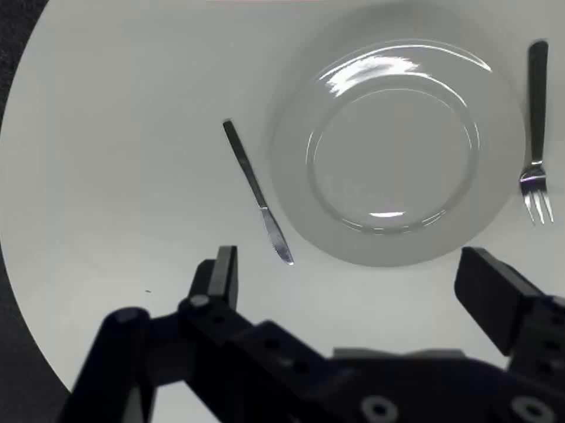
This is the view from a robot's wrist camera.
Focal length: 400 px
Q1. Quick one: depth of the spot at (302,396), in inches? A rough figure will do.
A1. 3 inches

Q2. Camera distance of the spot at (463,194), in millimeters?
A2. 448 millimeters

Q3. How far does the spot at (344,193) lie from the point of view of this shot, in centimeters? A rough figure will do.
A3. 46 centimeters

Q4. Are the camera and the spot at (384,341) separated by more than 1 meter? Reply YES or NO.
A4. NO

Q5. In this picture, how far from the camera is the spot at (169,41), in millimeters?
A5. 407 millimeters

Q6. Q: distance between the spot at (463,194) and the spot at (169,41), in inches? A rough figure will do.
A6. 14 inches

